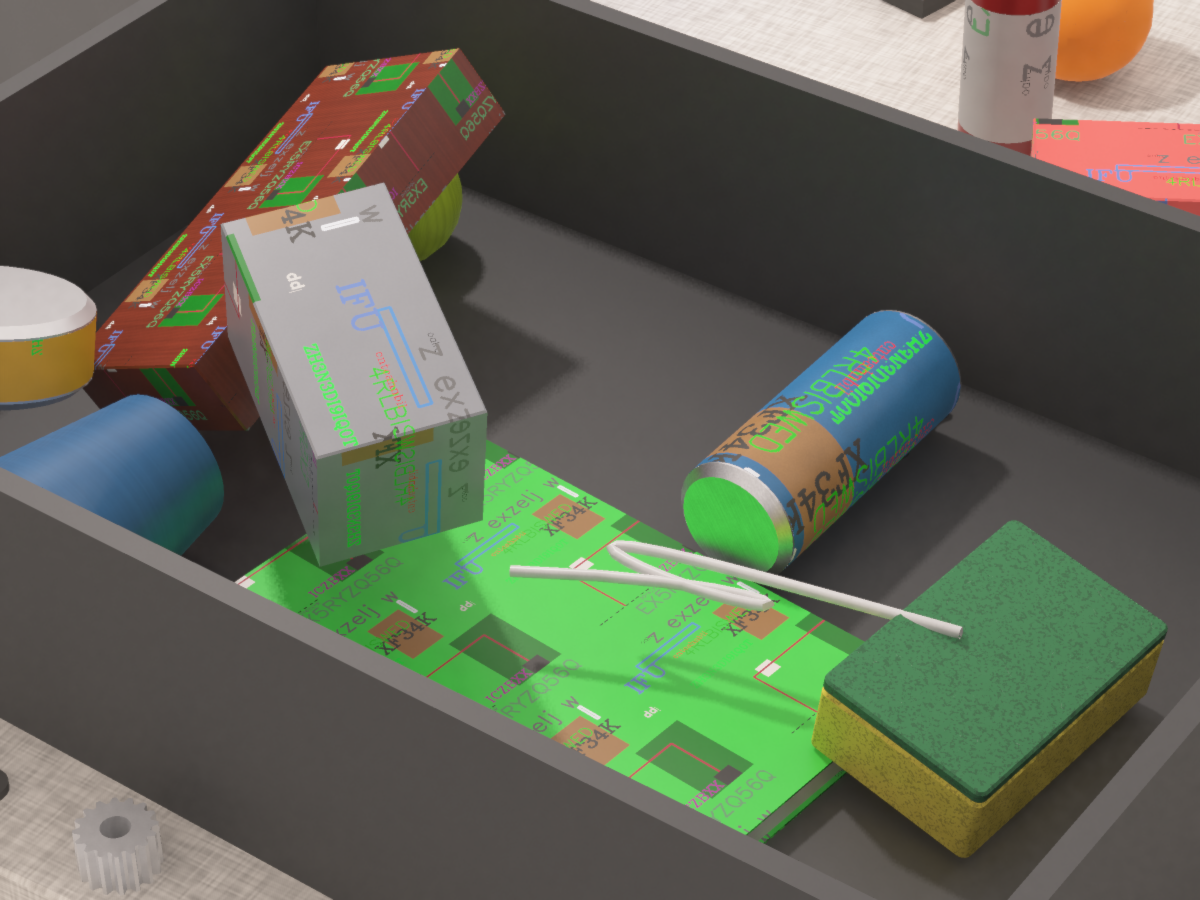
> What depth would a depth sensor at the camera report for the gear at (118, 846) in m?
About 1.13 m.
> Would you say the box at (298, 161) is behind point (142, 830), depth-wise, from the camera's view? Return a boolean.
True
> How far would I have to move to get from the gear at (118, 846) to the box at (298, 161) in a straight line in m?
About 0.34 m.
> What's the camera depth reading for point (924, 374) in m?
About 1.30 m.
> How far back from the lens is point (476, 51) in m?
About 1.45 m.
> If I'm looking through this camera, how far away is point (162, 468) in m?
About 1.23 m.
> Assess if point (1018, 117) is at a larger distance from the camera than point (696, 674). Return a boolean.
True
